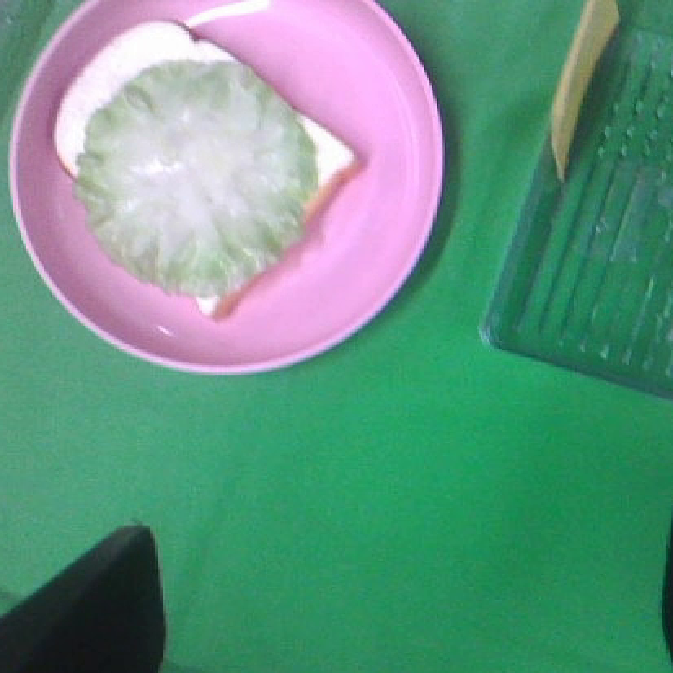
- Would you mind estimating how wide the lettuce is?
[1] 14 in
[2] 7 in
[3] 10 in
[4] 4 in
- [4]
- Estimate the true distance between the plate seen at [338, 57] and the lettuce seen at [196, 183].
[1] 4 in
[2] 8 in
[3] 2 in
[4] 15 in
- [1]
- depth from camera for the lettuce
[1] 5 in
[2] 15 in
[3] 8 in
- [2]
